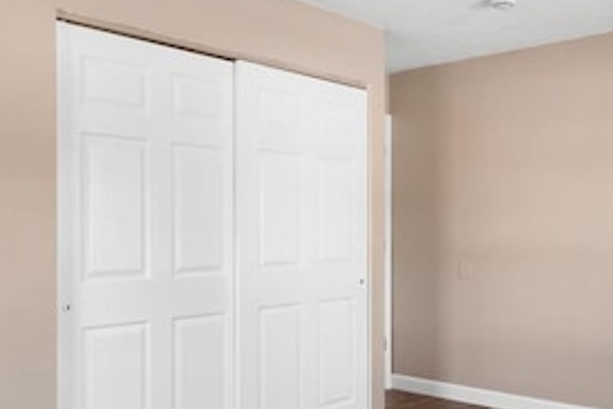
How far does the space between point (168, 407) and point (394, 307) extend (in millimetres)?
2543

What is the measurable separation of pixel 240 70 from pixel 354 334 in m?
1.69

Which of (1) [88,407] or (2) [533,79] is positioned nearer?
(1) [88,407]

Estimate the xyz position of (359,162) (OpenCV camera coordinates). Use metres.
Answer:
(0.34, -0.26, 4.12)

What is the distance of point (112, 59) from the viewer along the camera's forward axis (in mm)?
3109

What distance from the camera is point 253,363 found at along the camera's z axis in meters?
3.56

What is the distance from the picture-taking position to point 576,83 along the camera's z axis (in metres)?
4.30

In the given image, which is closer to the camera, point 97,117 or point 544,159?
point 97,117

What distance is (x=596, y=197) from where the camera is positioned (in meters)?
4.16

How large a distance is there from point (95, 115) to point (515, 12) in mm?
2377

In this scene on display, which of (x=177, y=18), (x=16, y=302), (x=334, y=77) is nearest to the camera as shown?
(x=16, y=302)

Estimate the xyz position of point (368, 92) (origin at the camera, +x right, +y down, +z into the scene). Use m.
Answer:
(0.40, -0.69, 4.18)

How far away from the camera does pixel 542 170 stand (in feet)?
14.7

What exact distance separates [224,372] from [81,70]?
5.16 feet

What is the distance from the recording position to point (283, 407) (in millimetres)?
3679

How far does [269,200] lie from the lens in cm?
368

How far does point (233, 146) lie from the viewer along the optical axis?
3521mm

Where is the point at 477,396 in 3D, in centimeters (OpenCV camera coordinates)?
(127, 142, 474)

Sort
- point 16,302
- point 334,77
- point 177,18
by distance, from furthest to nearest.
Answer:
point 334,77, point 177,18, point 16,302

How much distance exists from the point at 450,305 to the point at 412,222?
0.74 metres

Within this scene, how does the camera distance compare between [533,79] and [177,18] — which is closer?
[177,18]

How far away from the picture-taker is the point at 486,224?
4.77 metres

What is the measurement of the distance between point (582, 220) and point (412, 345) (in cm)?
174
